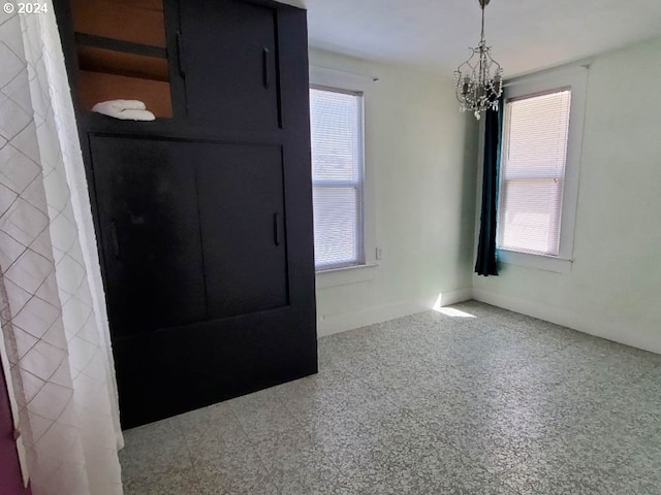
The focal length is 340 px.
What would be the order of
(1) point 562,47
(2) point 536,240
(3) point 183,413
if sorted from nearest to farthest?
1. (3) point 183,413
2. (1) point 562,47
3. (2) point 536,240

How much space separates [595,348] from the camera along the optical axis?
2.84m

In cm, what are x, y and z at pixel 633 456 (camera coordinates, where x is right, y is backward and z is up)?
(146, -165, -100)

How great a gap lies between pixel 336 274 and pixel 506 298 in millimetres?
2034

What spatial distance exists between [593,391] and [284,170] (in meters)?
2.43

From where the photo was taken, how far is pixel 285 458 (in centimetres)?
168

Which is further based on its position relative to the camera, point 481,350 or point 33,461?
point 481,350

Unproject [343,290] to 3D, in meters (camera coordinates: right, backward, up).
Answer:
(0.12, -3.19, -0.40)

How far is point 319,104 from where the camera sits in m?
2.84

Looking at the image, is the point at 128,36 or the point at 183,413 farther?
the point at 183,413

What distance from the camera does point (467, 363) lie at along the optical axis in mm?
2613

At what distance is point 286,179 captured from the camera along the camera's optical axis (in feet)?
7.17

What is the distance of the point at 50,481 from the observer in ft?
3.38

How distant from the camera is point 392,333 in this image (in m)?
3.20

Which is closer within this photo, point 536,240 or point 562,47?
point 562,47

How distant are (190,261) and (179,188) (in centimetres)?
42

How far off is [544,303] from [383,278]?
164 cm

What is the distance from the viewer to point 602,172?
2.92 metres

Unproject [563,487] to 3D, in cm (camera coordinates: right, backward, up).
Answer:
(100, -148, -104)

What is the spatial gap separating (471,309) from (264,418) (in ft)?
8.74

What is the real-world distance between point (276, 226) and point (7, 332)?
1.43 meters

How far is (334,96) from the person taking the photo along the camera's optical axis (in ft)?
9.53

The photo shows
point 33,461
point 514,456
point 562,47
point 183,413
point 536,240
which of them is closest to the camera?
point 33,461
